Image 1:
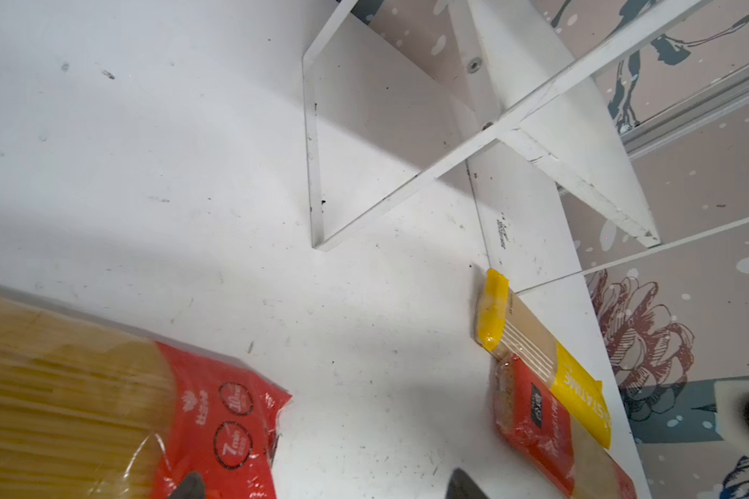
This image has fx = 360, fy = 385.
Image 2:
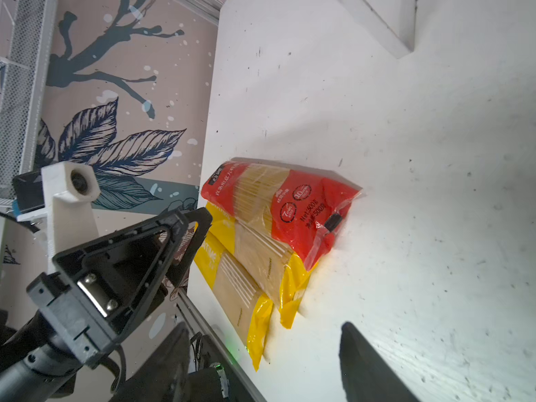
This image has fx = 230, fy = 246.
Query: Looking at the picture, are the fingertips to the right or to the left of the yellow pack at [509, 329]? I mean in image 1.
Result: Left.
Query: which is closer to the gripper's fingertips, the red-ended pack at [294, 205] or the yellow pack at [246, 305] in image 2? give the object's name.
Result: The red-ended pack.
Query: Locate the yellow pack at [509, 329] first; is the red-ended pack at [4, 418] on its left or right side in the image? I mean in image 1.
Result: Left.
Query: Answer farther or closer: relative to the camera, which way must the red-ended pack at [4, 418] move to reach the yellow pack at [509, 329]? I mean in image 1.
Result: Farther.
